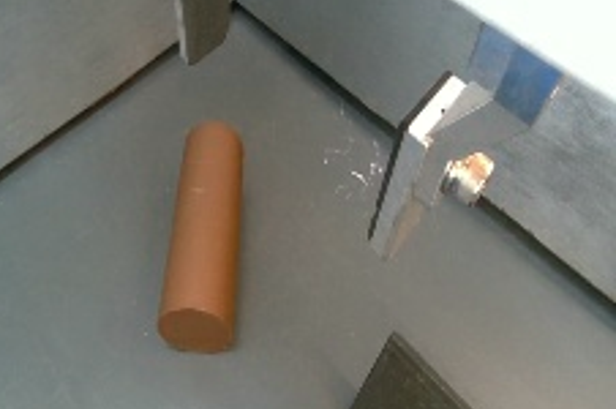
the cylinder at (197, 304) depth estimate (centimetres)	21
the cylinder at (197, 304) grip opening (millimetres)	36
